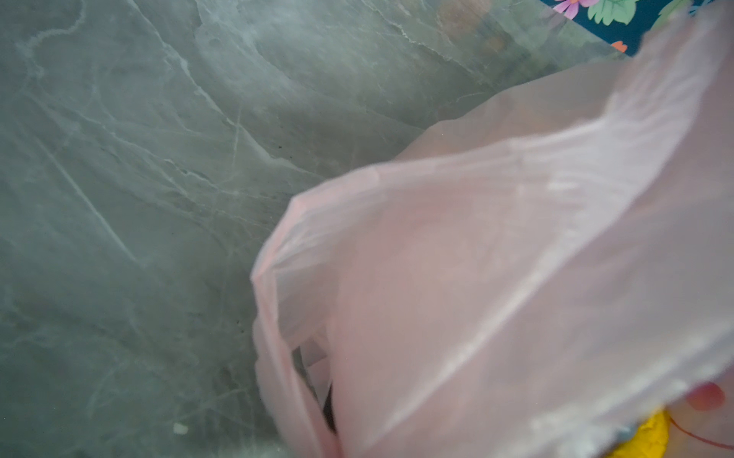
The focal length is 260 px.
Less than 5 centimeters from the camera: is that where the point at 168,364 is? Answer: No
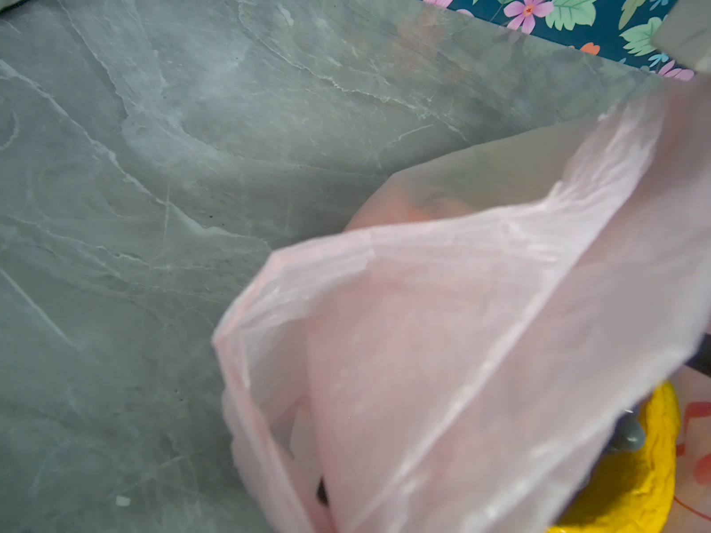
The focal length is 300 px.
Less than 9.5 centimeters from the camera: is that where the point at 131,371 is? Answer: No
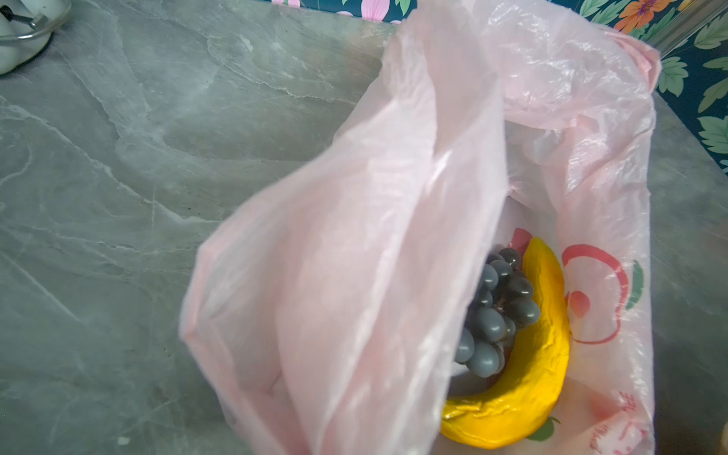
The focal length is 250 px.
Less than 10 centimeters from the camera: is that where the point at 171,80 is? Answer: No
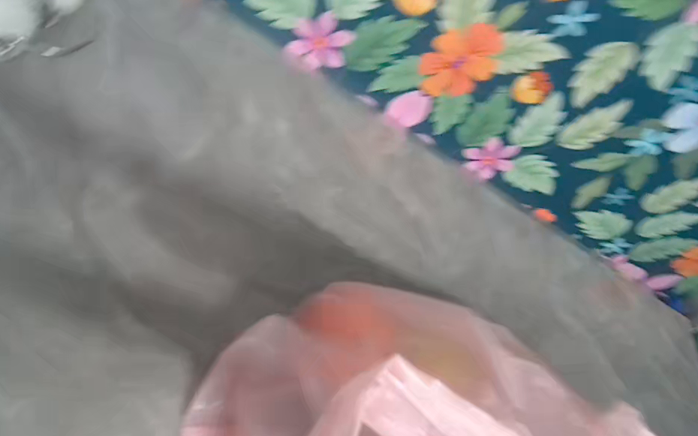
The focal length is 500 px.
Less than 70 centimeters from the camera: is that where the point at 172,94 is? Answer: Yes
